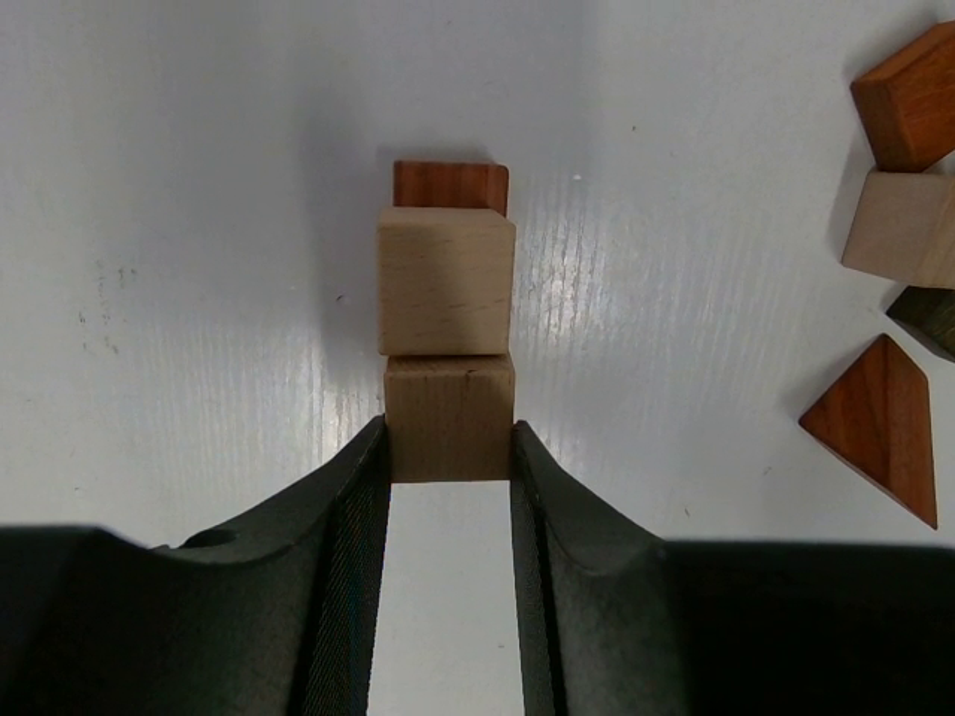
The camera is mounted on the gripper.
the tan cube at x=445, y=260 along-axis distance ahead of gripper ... 1.3cm
